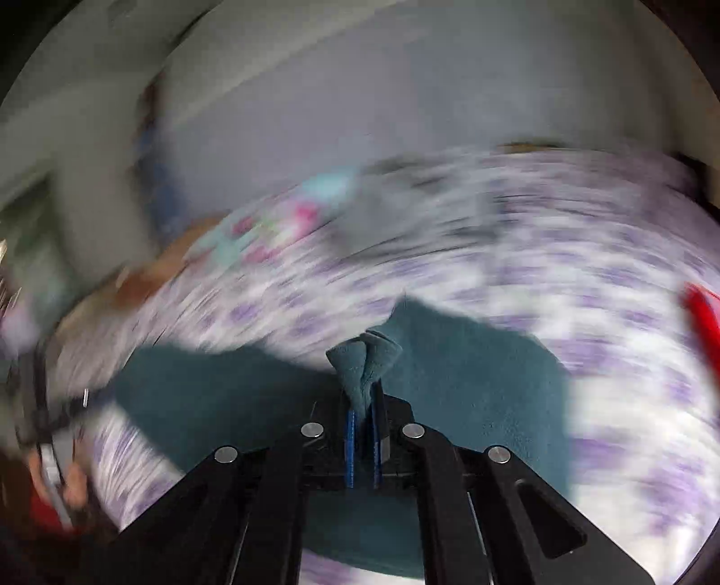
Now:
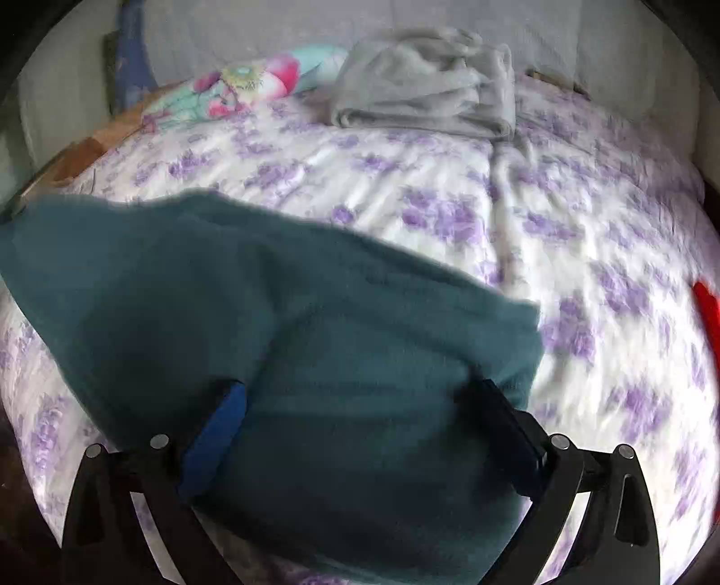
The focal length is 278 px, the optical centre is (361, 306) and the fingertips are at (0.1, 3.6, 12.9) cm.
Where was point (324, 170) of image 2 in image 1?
[349, 317]
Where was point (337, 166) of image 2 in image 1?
[358, 311]
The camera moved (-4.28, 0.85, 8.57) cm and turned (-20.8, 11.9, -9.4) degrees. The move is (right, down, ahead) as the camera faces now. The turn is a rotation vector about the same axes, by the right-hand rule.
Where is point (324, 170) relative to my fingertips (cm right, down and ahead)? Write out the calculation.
In image 1: (349, 317)
Lens distortion: too large to triangulate
Estimated depth ≈ 23.8 cm
Right of the camera ≈ -3.4 cm
Down from the camera ≈ -12.7 cm
From the fingertips = (right, down, depth) - fingertips = (-3.4, -12.7, 23.8) - (0.1, 3.6, 12.9) = (-3.5, -16.3, 10.9) cm
Is that point where the fingertips would close? no
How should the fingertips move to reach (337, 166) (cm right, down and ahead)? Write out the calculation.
In image 1: (358, 311)
Lens distortion: too large to triangulate
Estimated depth ≈ 24.3 cm
Right of the camera ≈ -2.3 cm
Down from the camera ≈ -13.4 cm
From the fingertips = (right, down, depth) - fingertips = (-2.3, -13.4, 24.3) - (0.1, 3.6, 12.9) = (-2.4, -17.0, 11.4) cm
Is that point where the fingertips would close? no
